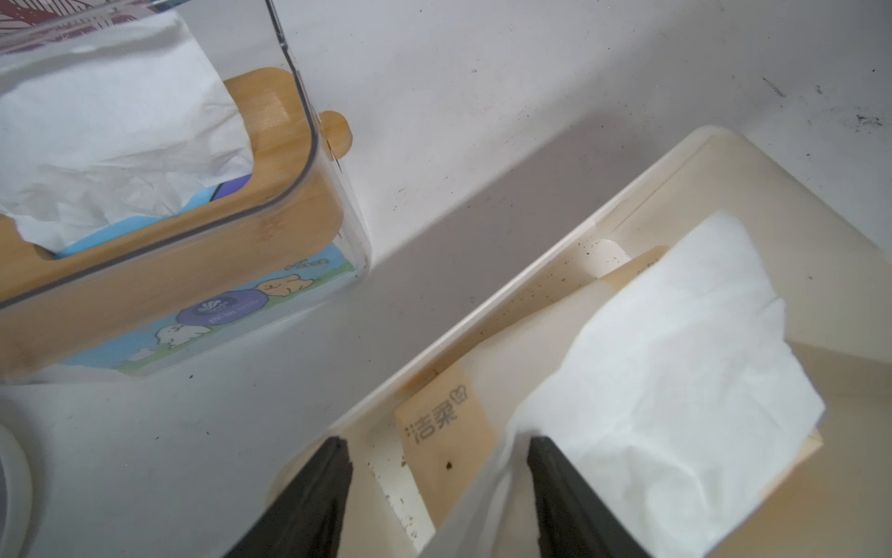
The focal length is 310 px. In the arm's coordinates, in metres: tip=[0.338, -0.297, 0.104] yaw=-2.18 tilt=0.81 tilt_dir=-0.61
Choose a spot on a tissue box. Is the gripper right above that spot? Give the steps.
Tissue box: pixel (125, 307)
Going straight down, the gripper lands at: (441, 438)
Offset right in the picture ≈ -0.135 m
Offset up in the picture ≈ 0.048 m
Picture right, in the arm's axes = (cos(yaw), sin(yaw)) = (cos(-2.18), sin(-2.18)) = (-0.572, -0.820)
Picture up, in the arm's axes = (-sin(yaw), cos(yaw)) = (0.820, -0.572)
Move = offset right · picture right + offset up · picture up = -0.135 · (-0.572, -0.820) + 0.048 · (0.820, -0.572) = (0.117, 0.083) m
Target = tip + move = (0.338, -0.297) + (0.117, 0.083) = (0.455, -0.214) m
Length of the move = √(0.117² + 0.083²) = 0.143 m
Lined up (within 0.02 m)? 0.143 ≥ 0.02, so no
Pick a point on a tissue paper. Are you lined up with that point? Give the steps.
Tissue paper: pixel (122, 126)
Going straight down, the gripper lands at: (441, 438)
Offset right in the picture ≈ -0.120 m
Offset up in the picture ≈ 0.105 m
Picture right, in the arm's axes = (cos(yaw), sin(yaw)) = (cos(-2.18), sin(-2.18)) = (-0.572, -0.820)
Picture up, in the arm's axes = (-sin(yaw), cos(yaw)) = (0.820, -0.572)
Move = offset right · picture right + offset up · picture up = -0.120 · (-0.572, -0.820) + 0.105 · (0.820, -0.572) = (0.155, 0.038) m
Target = tip + move = (0.338, -0.297) + (0.155, 0.038) = (0.493, -0.259) m
Length of the move = √(0.155² + 0.038²) = 0.160 m
Lined up (within 0.02 m)? 0.160 ≥ 0.02, so no
